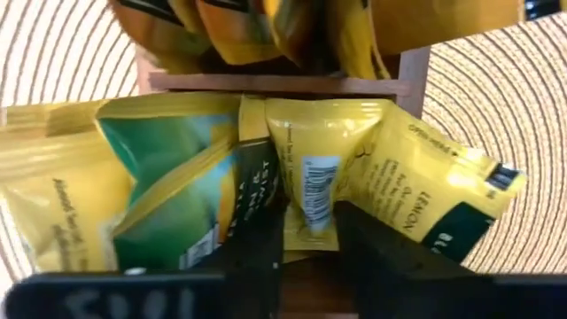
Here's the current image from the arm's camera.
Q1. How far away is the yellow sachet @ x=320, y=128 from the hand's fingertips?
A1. approx. 0.043 m

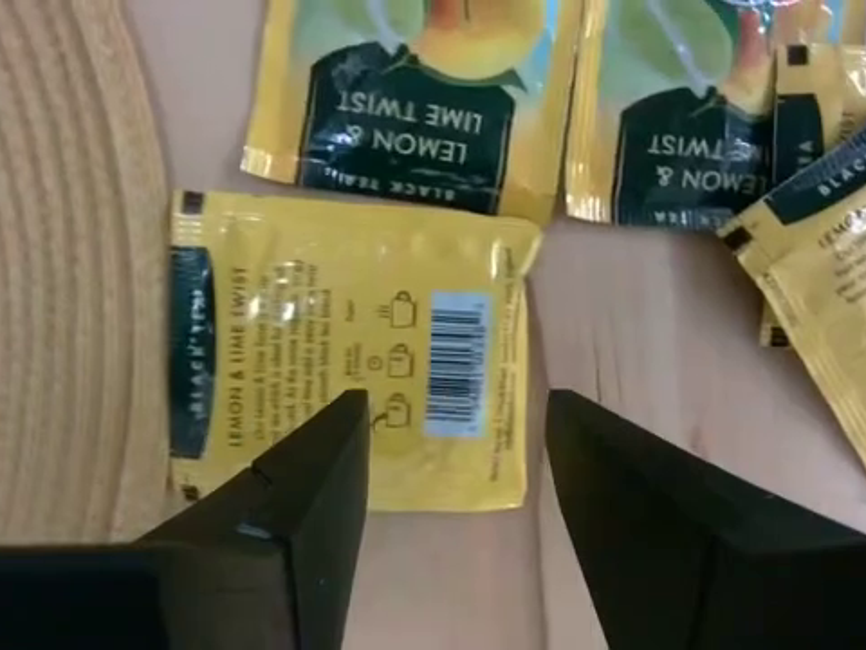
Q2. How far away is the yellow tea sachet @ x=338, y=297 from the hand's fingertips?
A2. approx. 0.037 m

